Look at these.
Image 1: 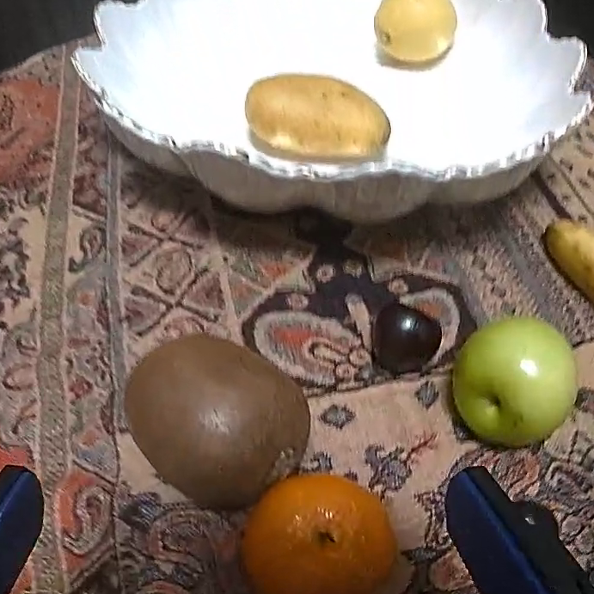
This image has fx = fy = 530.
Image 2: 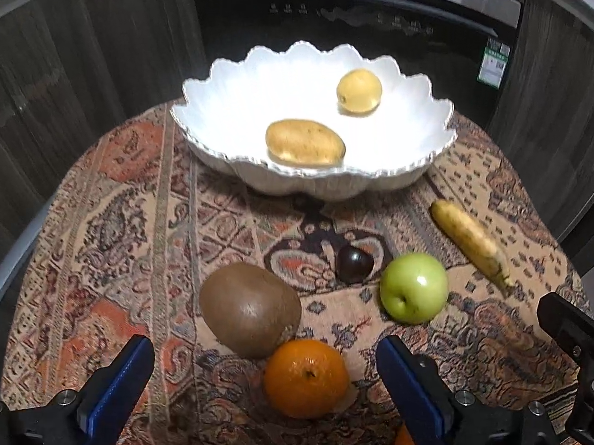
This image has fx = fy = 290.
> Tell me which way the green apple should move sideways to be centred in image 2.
left
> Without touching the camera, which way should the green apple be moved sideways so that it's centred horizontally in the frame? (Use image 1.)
left
